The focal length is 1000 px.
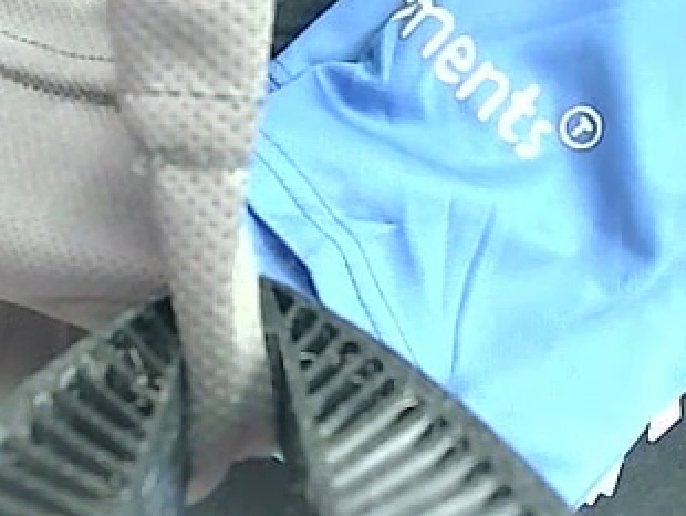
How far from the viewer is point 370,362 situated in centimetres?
11.4

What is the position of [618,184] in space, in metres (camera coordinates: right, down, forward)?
(0.081, -0.022, 0.303)

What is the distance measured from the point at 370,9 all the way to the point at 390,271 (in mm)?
77

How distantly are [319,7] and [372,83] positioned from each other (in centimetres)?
4.0

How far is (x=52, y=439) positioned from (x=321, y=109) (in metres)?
0.189

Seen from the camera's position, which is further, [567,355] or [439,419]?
[567,355]

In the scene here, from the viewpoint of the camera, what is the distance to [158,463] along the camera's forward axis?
0.337 ft

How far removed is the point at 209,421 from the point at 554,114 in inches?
8.03

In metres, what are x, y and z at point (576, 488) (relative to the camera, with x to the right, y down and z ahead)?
(0.069, 0.068, 0.317)

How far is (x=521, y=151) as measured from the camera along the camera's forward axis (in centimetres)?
30.0

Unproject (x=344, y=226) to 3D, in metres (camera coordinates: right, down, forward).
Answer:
(0.000, -0.008, 0.270)

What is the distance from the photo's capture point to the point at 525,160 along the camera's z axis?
300 millimetres

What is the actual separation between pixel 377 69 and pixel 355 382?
186mm

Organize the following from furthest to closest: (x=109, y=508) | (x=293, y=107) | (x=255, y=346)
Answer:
(x=293, y=107) > (x=255, y=346) > (x=109, y=508)

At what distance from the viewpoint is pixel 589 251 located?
306mm

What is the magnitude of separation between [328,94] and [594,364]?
0.114 m

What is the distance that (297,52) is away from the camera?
0.290m

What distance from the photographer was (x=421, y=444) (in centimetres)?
10.2

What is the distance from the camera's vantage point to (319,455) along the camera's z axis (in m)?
0.100

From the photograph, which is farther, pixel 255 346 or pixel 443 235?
pixel 443 235

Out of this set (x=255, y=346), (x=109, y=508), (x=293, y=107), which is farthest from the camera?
(x=293, y=107)

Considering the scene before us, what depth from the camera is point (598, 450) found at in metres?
0.317

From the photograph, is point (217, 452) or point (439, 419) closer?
point (439, 419)
